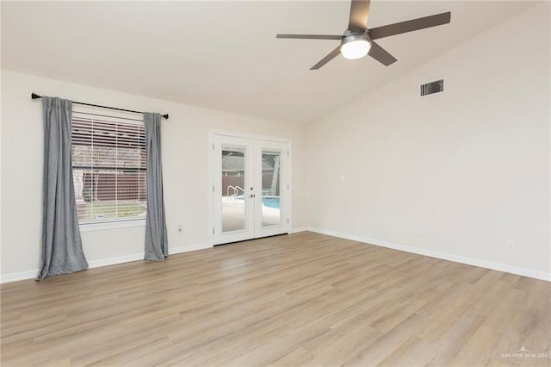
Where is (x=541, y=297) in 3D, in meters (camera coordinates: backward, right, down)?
(-2.90, 2.86, 1.23)

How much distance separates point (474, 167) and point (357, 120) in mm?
2279

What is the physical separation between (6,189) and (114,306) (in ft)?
6.98

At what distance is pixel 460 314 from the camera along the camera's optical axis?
2.53 m

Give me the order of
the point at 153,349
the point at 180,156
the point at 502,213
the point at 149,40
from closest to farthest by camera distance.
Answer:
1. the point at 153,349
2. the point at 149,40
3. the point at 502,213
4. the point at 180,156

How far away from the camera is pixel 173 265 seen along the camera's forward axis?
13.0 feet

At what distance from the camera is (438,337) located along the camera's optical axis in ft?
7.14

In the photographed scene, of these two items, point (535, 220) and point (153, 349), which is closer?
point (153, 349)

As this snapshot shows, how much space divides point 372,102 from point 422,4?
7.11 feet

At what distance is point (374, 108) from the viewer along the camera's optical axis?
5.28 metres

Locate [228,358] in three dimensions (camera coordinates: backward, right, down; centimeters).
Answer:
(-191, -33, 124)

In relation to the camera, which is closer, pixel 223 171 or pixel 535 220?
pixel 535 220

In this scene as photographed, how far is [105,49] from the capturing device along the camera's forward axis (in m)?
3.16

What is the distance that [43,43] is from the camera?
2.95m

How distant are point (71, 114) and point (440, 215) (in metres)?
5.69

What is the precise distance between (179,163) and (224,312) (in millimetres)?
2852

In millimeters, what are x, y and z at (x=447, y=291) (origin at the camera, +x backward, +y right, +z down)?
(-3059, 1948, 1226)

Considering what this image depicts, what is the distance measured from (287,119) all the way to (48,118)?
4136 millimetres

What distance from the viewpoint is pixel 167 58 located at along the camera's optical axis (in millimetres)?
3467

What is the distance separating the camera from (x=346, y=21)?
10.9ft

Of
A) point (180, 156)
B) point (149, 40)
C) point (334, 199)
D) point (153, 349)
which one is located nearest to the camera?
point (153, 349)

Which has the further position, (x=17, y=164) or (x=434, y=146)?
(x=434, y=146)

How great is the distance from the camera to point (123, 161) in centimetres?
416
